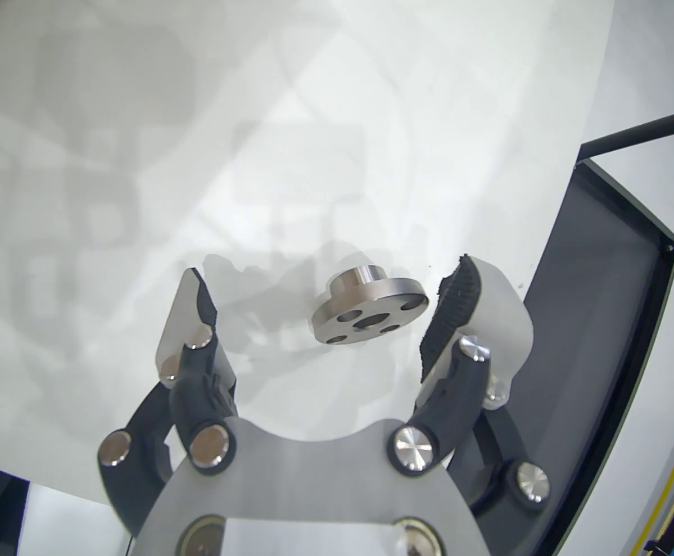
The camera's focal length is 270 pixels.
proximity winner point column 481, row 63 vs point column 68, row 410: point column 68, row 410
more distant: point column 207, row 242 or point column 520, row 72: point column 520, row 72
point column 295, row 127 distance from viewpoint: 13.6cm
